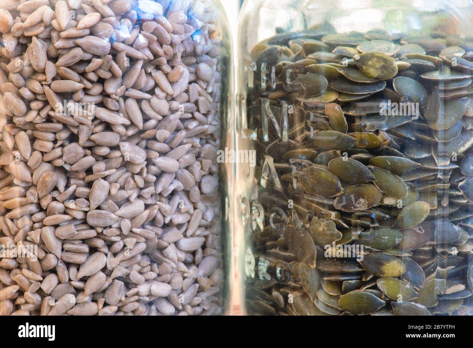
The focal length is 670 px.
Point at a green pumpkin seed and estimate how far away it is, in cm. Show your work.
Pixel: (357, 86)
Opposite edges: (329, 86), (384, 87)
Apparent size = sqrt((384 - 329)^2 + (87 - 86)^2) = 55 px
Physical size: about 1.6 cm
Distance = focal length * physical size / apparent size = 670 * 1.6 / 55 = 19.5 cm
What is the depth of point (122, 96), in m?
0.195
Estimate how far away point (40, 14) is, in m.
0.188
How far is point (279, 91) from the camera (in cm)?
21.0
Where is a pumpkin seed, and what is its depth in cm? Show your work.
Pixel: (383, 265)
Opposite edges: (359, 261), (405, 270)
Apparent size = sqrt((405 - 359)^2 + (270 - 261)^2) = 47 px
Physical size: about 1.3 cm
Distance = focal length * physical size / apparent size = 670 * 1.3 / 47 = 18.5 cm
